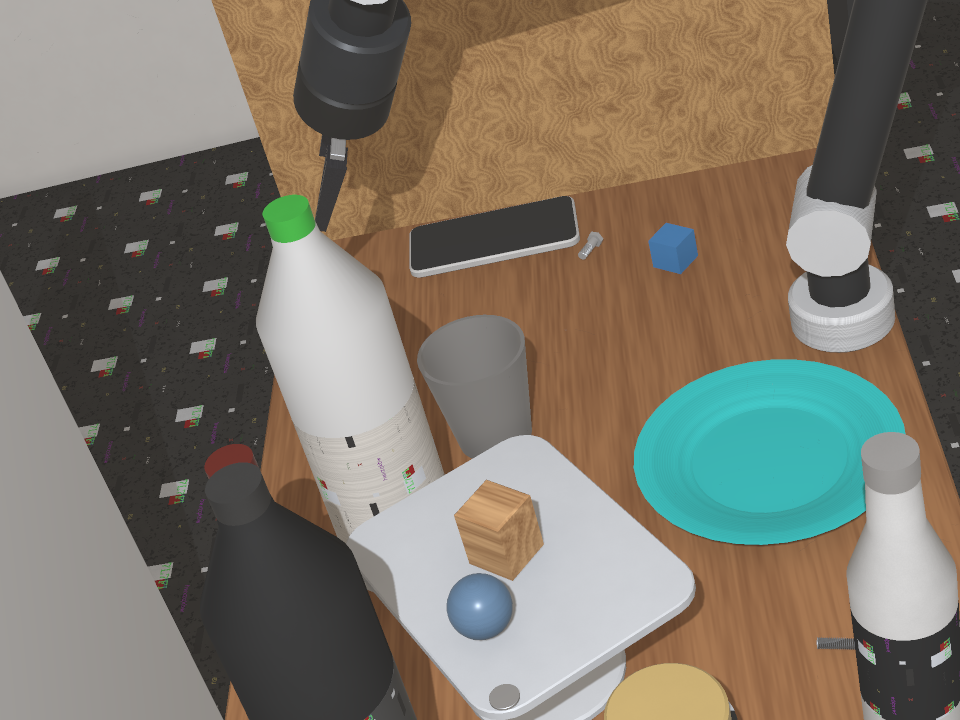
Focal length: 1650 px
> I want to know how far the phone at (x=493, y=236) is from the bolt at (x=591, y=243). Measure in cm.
10 centimetres.
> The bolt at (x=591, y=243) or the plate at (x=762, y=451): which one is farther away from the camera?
The bolt.
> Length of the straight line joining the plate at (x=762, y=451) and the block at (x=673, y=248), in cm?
25 centimetres.
